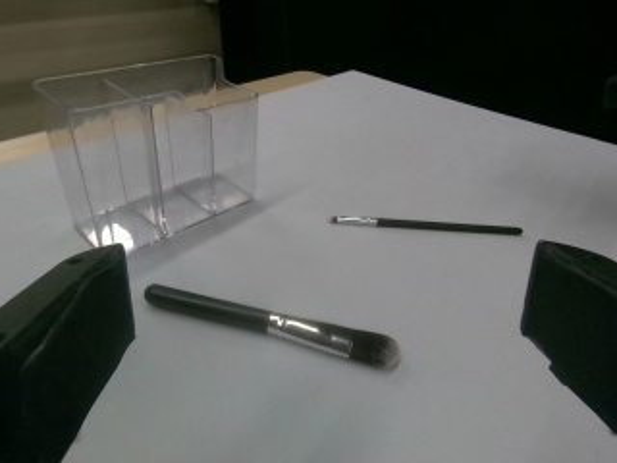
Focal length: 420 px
the thick black makeup brush at (272, 325)-to-thin black brush at (427, 226) depth gap:
4.0 inches
the spot at pixel (189, 433)-to-spot at pixel (527, 406) depth gap:
1.2 inches
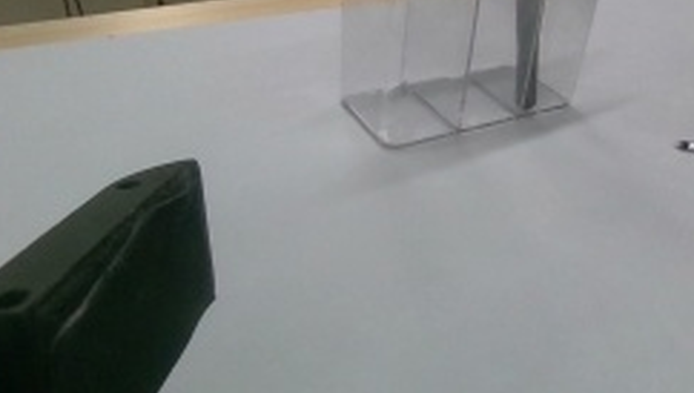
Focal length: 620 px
the spot at pixel (233, 233)-to-spot at pixel (345, 98) depth gap:
2.9 inches
